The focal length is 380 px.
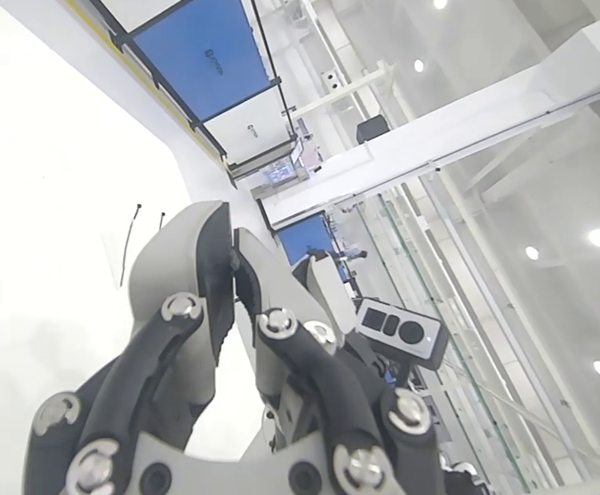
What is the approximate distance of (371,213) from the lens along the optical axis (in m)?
5.728

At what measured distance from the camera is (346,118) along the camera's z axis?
526.2 cm

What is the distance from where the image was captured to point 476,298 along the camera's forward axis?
5.299 m

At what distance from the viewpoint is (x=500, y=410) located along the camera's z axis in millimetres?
5306

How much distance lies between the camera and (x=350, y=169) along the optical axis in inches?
143.91

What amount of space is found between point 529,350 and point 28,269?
5.534 metres

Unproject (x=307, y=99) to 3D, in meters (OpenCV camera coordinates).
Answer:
(0.097, -2.093, 5.039)

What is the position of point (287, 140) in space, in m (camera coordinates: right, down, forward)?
(-0.147, -1.239, 4.087)

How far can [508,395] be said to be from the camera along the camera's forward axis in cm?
520.1

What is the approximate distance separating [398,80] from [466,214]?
197.6 centimetres

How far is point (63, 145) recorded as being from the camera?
1.143ft

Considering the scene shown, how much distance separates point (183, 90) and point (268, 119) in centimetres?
109.4

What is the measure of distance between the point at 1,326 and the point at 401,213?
5680mm

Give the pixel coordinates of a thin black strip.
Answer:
(235,260)

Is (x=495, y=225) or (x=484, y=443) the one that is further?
(x=484, y=443)

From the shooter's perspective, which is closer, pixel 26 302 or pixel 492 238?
pixel 26 302

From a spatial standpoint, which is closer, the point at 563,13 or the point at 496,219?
the point at 563,13

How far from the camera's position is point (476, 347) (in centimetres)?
542.4
